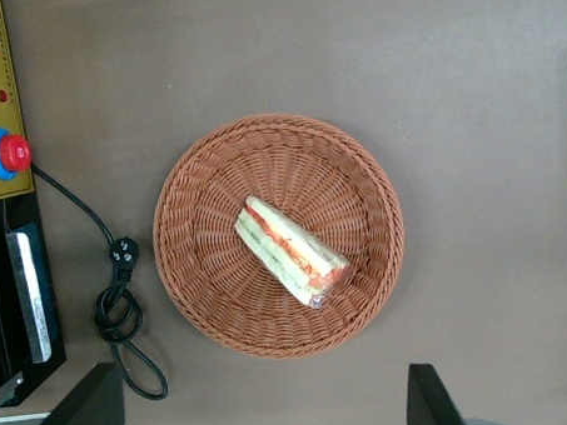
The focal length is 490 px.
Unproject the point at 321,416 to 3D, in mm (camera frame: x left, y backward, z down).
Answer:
(-52, -663, 282)

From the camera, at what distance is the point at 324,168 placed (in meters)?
0.588

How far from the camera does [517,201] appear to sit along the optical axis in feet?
1.961

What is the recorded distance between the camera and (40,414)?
2.248 ft

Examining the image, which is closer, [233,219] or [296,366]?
[233,219]

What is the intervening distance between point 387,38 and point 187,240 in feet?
1.133

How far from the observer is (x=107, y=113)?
607 millimetres

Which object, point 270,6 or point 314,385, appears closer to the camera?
point 270,6

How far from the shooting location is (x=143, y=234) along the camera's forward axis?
0.632 metres

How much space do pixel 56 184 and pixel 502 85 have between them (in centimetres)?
56.5

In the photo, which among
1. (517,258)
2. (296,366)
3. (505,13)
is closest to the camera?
(505,13)

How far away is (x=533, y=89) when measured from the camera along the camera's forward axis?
57.3 centimetres

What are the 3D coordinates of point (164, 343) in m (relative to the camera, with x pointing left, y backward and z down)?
(0.159, -0.657, 0.176)

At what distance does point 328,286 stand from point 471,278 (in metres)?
0.227

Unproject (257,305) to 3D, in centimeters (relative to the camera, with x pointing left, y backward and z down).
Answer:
(3.3, -62.7, 12.0)

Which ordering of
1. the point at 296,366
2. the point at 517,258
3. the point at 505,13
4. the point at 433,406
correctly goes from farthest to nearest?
1. the point at 296,366
2. the point at 517,258
3. the point at 505,13
4. the point at 433,406

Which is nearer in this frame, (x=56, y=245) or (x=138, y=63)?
(x=138, y=63)

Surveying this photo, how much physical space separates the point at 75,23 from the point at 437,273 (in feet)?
1.779

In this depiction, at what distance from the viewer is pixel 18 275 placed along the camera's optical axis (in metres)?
0.542

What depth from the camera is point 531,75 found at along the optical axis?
0.571m

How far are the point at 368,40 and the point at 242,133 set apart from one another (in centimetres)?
19.0

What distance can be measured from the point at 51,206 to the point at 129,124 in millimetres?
148

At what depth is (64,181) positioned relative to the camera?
2.049 ft
